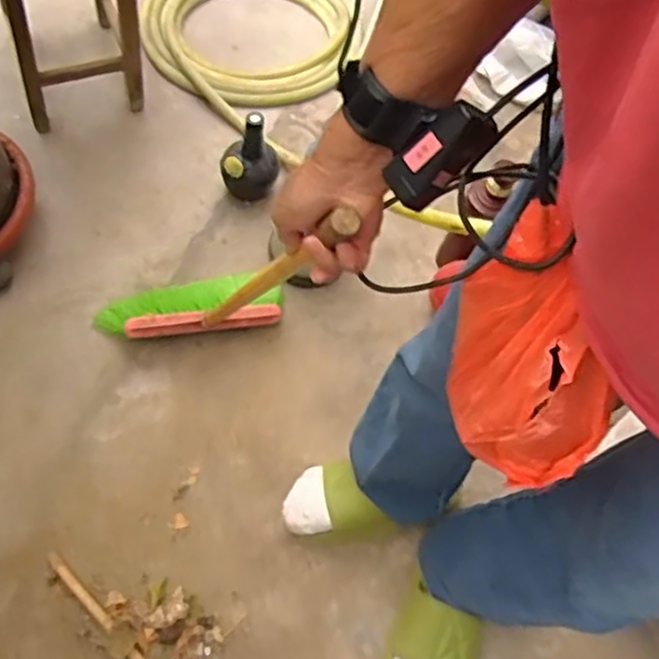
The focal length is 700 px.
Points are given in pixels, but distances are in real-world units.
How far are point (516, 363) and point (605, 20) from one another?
256mm

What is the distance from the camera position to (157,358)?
1078mm

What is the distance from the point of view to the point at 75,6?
4.838 feet

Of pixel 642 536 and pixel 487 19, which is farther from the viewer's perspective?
pixel 642 536

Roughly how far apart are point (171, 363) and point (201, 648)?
0.379 metres

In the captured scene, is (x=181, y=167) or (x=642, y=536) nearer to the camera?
(x=642, y=536)

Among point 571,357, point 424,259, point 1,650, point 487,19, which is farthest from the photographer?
point 424,259

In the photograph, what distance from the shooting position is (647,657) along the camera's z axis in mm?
1005

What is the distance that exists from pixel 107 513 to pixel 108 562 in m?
0.063

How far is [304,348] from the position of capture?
1.135 m

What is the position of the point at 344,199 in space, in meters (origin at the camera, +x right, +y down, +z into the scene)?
(0.010, -0.091, 0.477)

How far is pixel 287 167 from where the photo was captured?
4.107 ft

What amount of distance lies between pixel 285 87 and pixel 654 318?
1.184 meters

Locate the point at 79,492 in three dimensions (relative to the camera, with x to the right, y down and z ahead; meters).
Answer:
(-0.348, 0.220, 0.988)

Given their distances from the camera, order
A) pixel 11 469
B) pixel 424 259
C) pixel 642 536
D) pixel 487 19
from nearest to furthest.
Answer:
pixel 487 19, pixel 642 536, pixel 11 469, pixel 424 259

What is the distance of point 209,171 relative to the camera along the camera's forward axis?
1.295 meters

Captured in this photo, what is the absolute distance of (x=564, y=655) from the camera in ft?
3.255

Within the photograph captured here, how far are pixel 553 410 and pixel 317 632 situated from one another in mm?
610

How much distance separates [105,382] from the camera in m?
1.046

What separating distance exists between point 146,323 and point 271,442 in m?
0.257

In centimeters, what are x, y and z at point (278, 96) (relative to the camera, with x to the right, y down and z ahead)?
(-10.4, -47.6, 137.0)

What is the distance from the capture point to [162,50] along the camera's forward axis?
55.34 inches

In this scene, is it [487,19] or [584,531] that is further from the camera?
[584,531]
